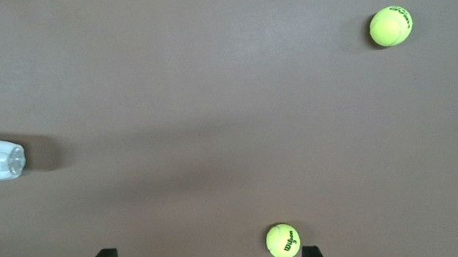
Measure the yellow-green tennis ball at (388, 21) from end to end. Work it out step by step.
True size: about 6.5 cm
Edges: (382, 9), (399, 43)
Size in the image = sqrt((399 - 382)^2 + (43 - 9)^2) = 38 px
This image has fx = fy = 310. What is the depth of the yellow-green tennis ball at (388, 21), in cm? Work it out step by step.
Depth = focal length * true size / size in the image = 310 * 6.5 / 38 = 53.0 cm
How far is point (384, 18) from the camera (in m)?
0.53
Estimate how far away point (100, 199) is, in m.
0.66
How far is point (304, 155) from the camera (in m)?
0.63
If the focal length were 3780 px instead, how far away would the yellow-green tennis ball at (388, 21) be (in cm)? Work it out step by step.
Depth = focal length * true size / size in the image = 3780 * 6.5 / 38 = 646.6 cm
